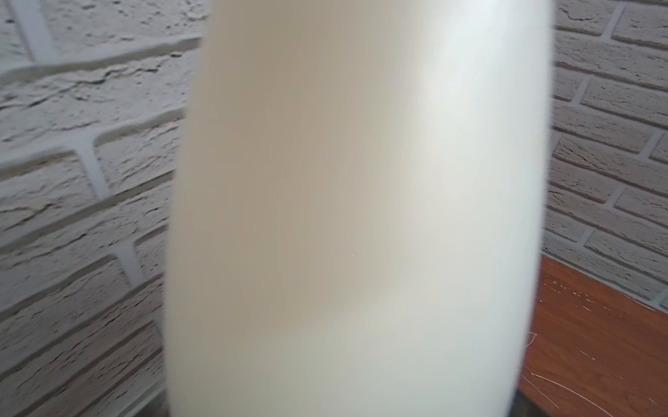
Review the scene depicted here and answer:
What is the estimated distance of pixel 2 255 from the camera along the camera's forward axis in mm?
213

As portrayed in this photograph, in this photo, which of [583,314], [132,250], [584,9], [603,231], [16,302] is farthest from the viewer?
[603,231]

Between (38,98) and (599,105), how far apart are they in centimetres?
67.9

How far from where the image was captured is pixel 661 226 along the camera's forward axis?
0.520 m

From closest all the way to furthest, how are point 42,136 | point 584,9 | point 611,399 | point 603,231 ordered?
point 42,136 → point 611,399 → point 584,9 → point 603,231

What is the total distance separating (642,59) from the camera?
1.496ft

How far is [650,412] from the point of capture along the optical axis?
15.82 inches

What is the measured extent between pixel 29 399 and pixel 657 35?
2.623 feet

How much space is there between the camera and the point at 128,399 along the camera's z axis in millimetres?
344

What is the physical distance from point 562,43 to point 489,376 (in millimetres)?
615

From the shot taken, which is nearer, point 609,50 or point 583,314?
point 609,50

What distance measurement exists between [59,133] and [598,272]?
0.807 m

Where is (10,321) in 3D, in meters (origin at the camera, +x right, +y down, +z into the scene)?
(-0.227, 0.074, 0.230)

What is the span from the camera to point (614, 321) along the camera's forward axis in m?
0.501

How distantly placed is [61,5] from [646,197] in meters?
0.745

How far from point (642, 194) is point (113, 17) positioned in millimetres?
719

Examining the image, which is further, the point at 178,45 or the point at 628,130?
the point at 628,130

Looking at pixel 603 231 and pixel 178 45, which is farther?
pixel 603 231

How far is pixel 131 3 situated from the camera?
0.215m

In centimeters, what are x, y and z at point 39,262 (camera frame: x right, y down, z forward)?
(-20.7, 3.6, 23.2)

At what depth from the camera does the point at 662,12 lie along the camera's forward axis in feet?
1.402

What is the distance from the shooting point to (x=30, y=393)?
0.261 m

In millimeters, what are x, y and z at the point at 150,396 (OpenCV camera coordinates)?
(-209, 201, 369)
